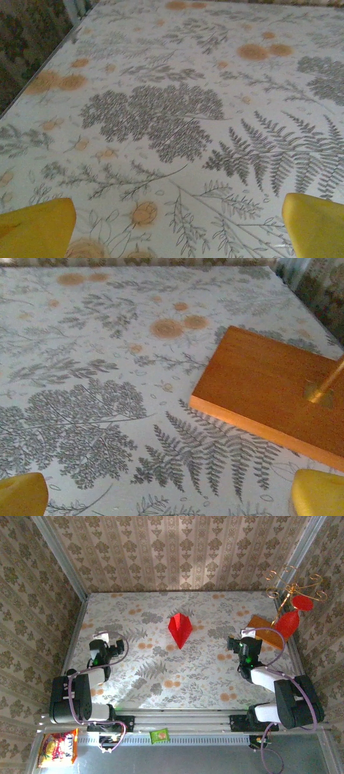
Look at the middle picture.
how should the end effector move to reach the brass rod located at (342, 360), relative to itself
a: 14.3 cm to the right, then 0.8 cm up, then 12.0 cm forward
b: 14.3 cm to the left, then 0.8 cm up, then 12.0 cm forward
=> a
How far do I shift left or right to line up with the orange-brown wooden board located at (280, 380)?
a: 11.3 cm to the left
b: 11.3 cm to the right
=> b
